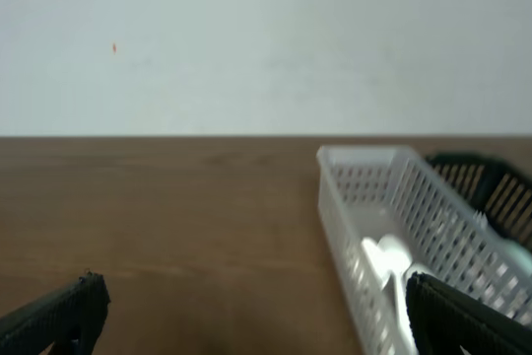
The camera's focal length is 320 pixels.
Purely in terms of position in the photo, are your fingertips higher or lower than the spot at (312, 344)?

The fingertips are higher in the photo.

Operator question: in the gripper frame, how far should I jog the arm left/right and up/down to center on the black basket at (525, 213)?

To center the black basket at (525, 213) on the tool axis, the gripper moves 32.1 centimetres right and 12.9 centimetres down.

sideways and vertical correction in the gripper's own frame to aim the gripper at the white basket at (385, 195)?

The alignment correction needed for the white basket at (385, 195) in the gripper's own frame is 18.3 centimetres right and 14.4 centimetres down.

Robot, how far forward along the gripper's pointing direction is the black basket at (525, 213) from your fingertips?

Moving straight along its axis, the tool tip reaches the level of the black basket at (525, 213) after 24.6 centimetres.

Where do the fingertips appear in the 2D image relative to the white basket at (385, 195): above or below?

In the 2D image, the fingertips are below the white basket at (385, 195).

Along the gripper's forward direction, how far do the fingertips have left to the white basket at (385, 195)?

Along the gripper's pointing direction, the white basket at (385, 195) lies ahead of the fingertips by 31.6 centimetres.

